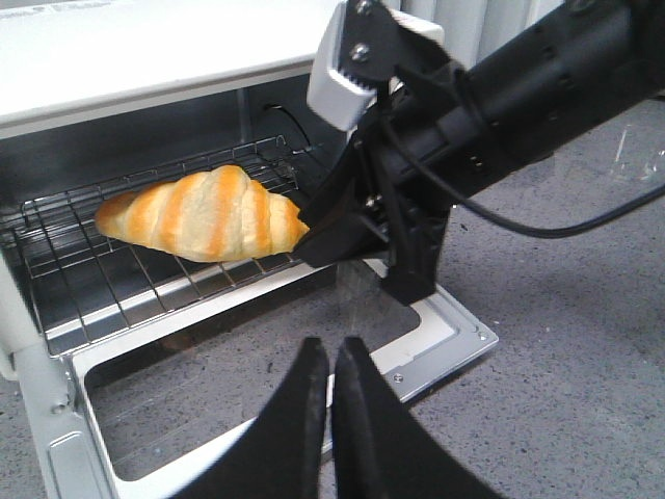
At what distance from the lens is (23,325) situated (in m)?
0.32

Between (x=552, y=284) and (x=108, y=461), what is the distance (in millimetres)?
365

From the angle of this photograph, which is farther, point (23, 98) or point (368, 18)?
point (23, 98)

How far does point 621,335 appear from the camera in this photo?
1.330 ft

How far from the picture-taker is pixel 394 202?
24.5cm

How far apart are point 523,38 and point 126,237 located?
10.72 inches

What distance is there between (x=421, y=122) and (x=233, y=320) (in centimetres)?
24.7

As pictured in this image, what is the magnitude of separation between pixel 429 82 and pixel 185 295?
24.7 centimetres

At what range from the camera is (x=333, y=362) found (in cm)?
35.7

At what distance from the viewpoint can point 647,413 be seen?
1.147 ft

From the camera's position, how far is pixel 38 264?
1.286ft

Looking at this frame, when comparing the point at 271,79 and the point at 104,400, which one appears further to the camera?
the point at 104,400

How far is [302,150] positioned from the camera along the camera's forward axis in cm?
46.4

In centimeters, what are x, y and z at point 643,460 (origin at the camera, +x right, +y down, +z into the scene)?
(19.4, 14.5, 32.3)

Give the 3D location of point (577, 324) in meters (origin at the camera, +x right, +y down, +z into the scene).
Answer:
(0.196, 0.077, 0.414)

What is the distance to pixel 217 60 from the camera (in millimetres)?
312

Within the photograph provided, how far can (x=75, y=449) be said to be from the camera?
0.29m

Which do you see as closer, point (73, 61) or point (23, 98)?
point (23, 98)

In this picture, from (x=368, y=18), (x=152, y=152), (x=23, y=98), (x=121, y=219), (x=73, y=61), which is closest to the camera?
(x=368, y=18)

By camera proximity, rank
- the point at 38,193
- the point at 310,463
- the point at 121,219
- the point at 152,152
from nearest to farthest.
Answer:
1. the point at 310,463
2. the point at 121,219
3. the point at 38,193
4. the point at 152,152

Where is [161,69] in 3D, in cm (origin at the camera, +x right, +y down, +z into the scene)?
(-9.9, -9.2, 29.8)

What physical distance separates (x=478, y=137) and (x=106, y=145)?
1.152ft

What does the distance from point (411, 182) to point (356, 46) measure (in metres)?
0.07
